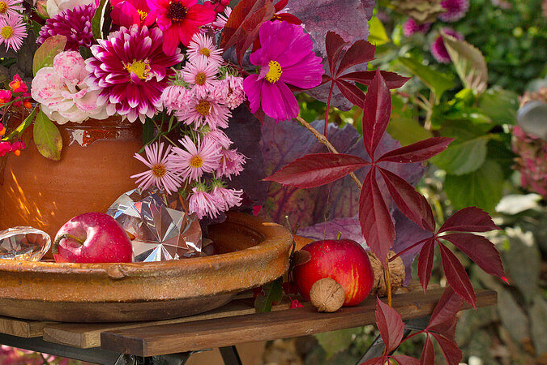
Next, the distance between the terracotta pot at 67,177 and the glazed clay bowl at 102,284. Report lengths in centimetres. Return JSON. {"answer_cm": 16.9}
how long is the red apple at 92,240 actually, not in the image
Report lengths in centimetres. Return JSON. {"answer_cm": 6.7}
